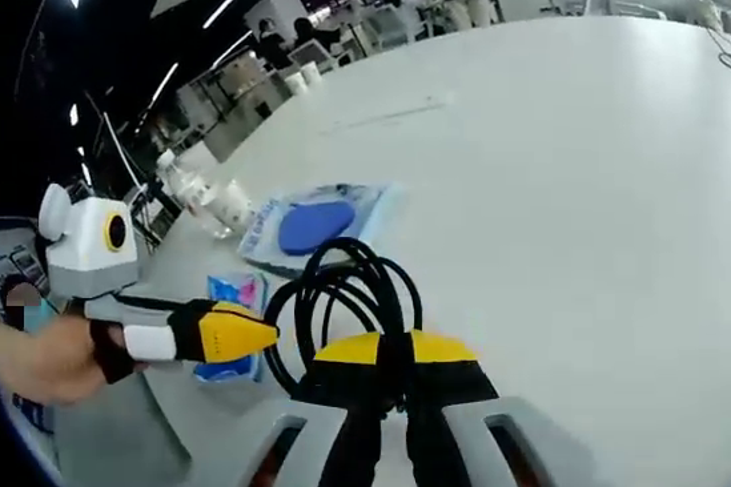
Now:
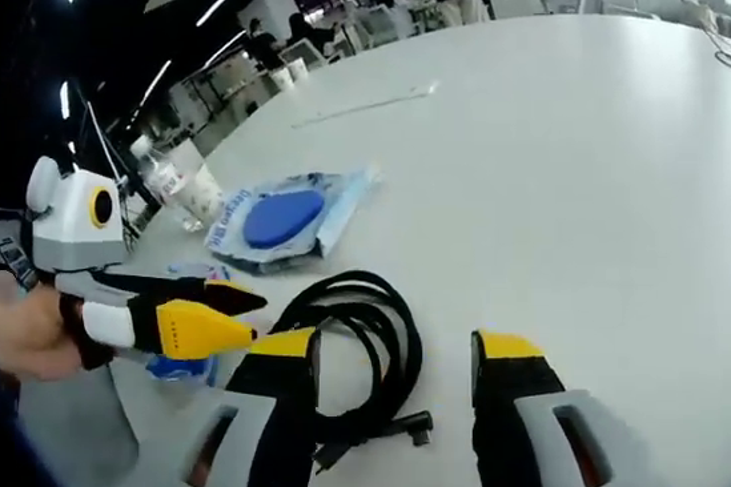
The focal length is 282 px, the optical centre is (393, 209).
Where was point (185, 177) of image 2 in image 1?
[213, 188]
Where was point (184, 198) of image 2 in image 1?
[215, 209]
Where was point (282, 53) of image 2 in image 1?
[292, 54]
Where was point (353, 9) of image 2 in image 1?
[360, 8]
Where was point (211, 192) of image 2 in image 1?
[240, 202]
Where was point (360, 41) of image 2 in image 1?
[368, 40]
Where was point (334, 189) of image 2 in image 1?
[364, 201]
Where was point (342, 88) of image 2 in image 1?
[359, 95]
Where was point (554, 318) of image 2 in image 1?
[558, 314]
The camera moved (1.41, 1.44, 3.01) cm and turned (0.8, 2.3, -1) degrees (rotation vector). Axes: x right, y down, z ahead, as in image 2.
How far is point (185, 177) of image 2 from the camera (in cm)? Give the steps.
Same point in image 1: (213, 188)
Lens distortion: too large to triangulate
Depth ≈ 34.0 cm
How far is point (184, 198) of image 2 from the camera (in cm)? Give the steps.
Same point in image 1: (215, 209)
Lens distortion: too large to triangulate
Depth ≈ 29.9 cm
